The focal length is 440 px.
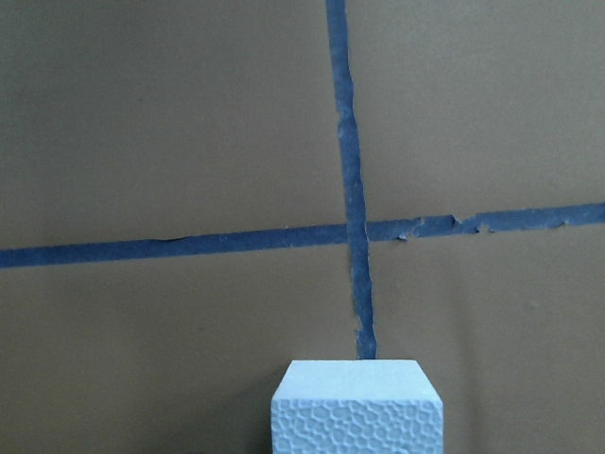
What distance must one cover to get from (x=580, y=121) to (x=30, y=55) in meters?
0.288

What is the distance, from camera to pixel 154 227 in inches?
8.81

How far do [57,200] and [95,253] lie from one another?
0.036 m

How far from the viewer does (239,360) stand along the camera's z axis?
8.51 inches

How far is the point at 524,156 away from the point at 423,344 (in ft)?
0.344

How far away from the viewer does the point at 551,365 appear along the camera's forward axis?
20.6 cm

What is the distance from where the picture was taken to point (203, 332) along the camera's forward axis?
0.218m

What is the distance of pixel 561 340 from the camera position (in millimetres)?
207

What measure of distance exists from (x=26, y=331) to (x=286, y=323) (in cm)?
13.5

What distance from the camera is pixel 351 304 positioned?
21.4 cm

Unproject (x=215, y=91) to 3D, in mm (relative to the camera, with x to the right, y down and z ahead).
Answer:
(-46, -70, 228)

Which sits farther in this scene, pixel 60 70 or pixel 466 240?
pixel 60 70

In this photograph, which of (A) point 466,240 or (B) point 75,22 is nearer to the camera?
(A) point 466,240

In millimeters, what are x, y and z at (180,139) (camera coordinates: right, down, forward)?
(-64, -45, 227)

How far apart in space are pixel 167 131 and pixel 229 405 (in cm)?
14.2

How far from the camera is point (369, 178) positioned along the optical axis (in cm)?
21.9

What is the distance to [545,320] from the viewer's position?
0.682 feet

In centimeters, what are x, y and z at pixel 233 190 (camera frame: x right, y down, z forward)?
(-3.5, -1.8, 22.3)

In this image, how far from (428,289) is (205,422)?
12.8 centimetres

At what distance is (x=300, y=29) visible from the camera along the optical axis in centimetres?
22.6
